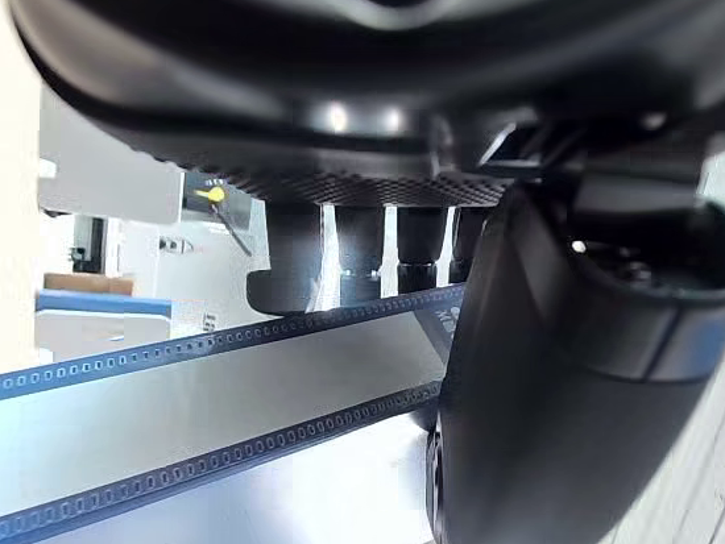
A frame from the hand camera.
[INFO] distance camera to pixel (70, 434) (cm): 8.1
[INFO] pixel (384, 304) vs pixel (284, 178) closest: pixel (284, 178)
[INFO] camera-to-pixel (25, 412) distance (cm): 8.4
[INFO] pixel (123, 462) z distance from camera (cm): 7.7
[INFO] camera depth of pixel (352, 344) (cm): 10.0
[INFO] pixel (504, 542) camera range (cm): 6.3
